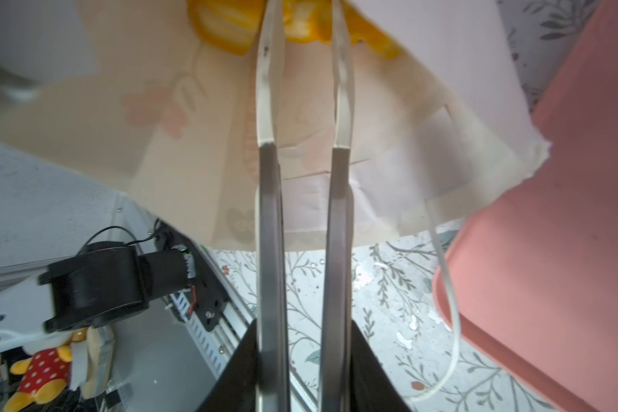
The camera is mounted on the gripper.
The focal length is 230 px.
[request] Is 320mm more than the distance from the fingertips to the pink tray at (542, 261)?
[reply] Yes.
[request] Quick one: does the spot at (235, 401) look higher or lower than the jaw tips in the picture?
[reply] Lower.
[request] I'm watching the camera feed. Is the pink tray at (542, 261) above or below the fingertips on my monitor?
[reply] Above.
